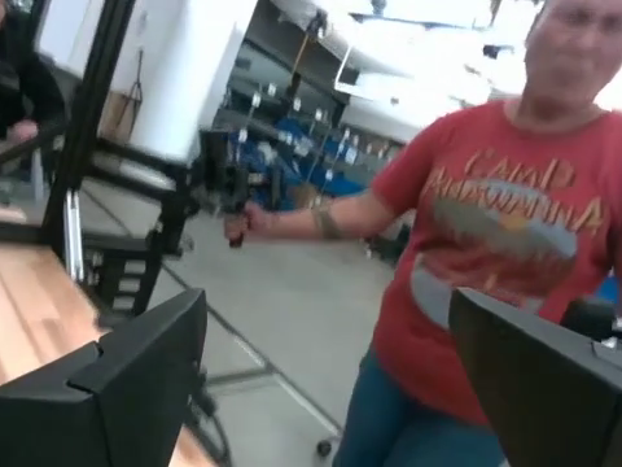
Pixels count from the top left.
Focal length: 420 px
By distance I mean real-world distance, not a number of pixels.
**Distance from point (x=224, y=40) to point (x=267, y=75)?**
Around 1.07 m, point to point.

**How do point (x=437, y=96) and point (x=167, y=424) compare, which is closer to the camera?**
Looks like point (x=167, y=424).

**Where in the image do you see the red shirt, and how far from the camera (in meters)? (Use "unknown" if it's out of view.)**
(x=524, y=221), 0.64 m

